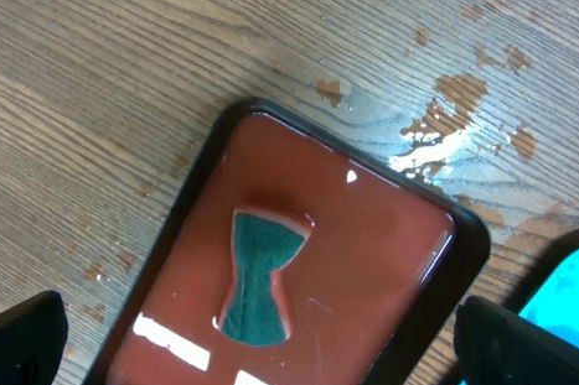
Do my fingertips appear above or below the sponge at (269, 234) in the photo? below
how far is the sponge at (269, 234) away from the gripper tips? 6.6 in
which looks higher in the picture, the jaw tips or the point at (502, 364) the jaw tips
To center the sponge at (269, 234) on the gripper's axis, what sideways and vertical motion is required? right by 0.2 in, down by 3.2 in
